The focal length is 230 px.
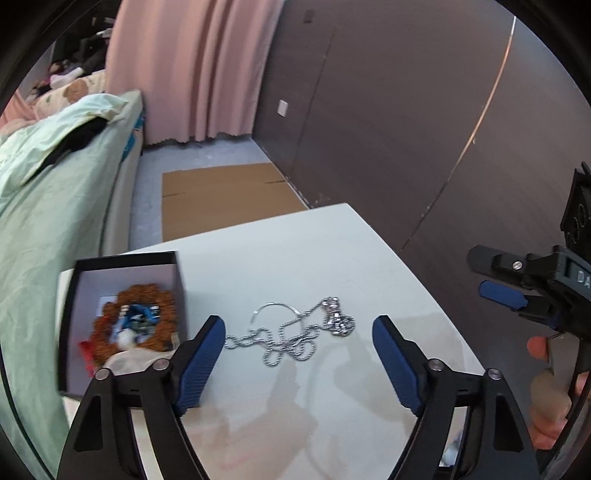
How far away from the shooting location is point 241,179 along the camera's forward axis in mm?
1132

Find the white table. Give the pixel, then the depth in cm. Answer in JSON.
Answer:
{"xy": [296, 259], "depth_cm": 26.4}

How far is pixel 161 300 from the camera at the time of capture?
164 mm

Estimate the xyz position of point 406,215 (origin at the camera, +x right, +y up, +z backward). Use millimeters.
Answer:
(334, 127, -632)

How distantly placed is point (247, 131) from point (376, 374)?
5.478 feet

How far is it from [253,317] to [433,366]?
6.57 inches

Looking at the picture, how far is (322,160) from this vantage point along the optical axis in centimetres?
92.5

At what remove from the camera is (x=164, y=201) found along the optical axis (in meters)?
0.898

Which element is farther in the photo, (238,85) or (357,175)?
(238,85)

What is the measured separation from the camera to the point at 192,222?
0.856m

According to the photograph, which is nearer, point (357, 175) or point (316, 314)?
point (316, 314)

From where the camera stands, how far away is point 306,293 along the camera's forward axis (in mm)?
237

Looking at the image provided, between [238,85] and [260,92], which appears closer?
[238,85]

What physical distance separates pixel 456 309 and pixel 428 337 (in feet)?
1.394

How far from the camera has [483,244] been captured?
0.429 m

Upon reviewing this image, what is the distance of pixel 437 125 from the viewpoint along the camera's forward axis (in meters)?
0.455

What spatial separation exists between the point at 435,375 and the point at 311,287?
18.4 centimetres

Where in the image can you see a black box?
[74, 295]

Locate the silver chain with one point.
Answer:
(291,332)

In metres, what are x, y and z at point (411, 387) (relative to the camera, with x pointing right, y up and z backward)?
(0.041, -0.047, -0.064)
